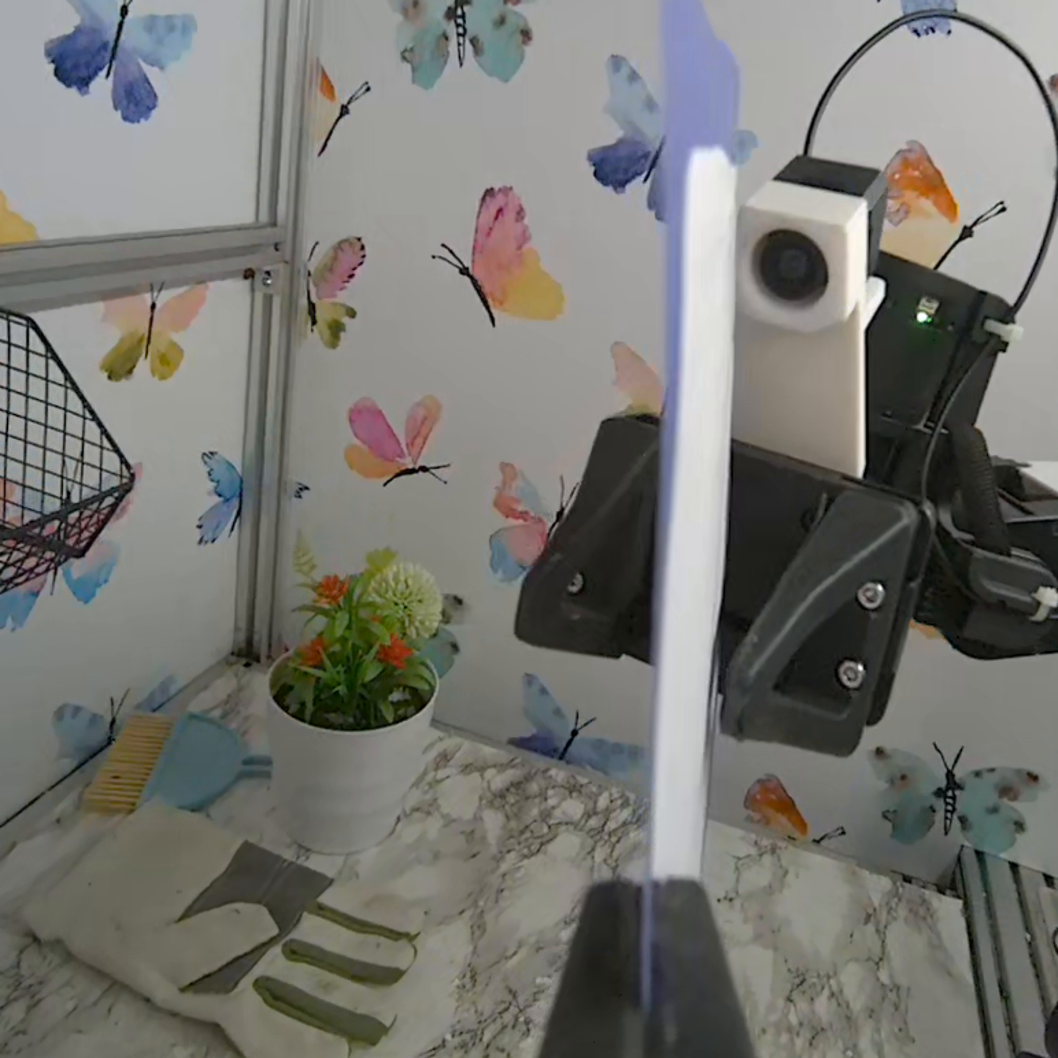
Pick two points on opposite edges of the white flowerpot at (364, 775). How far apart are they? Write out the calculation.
Physical size: about 10.5 cm
Edge pixels: (273, 768), (415, 779)
Size in pixels = sqrt((415 - 273)^2 + (779 - 768)^2) = 142 px
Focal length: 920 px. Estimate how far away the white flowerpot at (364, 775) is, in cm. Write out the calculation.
Distance from the camera = focal length * physical size / size in pixels = 920 * 10.5 / 142 = 68.0 cm
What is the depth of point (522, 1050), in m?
0.592
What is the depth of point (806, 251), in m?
0.221
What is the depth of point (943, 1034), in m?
0.663
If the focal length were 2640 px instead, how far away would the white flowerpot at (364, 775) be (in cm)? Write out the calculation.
Distance from the camera = focal length * physical size / size in pixels = 2640 * 10.5 / 142 = 195.2 cm
